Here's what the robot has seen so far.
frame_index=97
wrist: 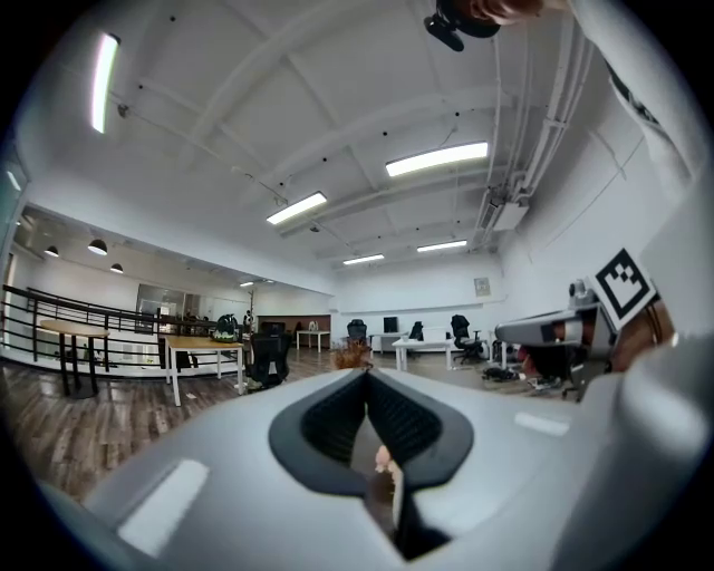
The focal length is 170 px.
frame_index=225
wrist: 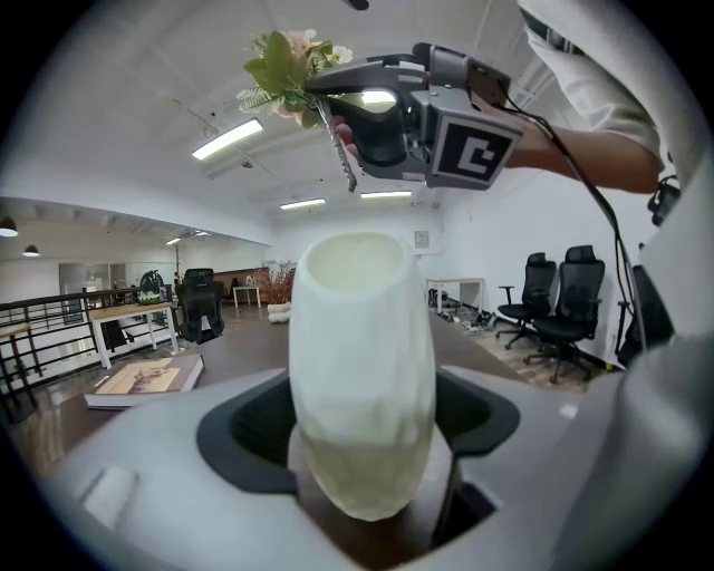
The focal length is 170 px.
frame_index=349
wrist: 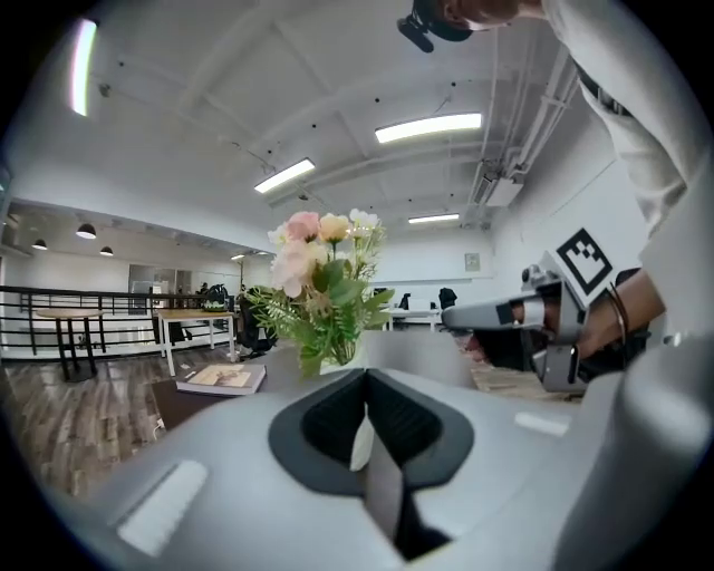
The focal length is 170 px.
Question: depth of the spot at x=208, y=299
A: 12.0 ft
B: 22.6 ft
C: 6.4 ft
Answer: C

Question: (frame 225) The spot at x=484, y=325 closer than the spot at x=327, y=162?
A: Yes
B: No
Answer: A

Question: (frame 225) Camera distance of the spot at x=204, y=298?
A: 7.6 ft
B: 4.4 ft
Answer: B

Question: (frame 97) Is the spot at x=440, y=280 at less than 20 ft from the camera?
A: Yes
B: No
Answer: A

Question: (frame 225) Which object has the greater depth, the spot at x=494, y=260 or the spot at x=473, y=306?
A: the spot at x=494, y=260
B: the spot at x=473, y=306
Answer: B

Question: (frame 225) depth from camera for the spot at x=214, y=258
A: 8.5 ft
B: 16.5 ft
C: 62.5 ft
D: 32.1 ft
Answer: B

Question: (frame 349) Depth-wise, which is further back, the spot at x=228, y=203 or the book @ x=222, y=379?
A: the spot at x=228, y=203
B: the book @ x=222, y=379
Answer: A

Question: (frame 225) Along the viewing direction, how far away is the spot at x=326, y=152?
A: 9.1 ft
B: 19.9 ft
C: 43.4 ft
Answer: A

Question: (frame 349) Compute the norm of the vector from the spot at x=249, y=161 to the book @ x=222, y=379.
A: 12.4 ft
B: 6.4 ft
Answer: A

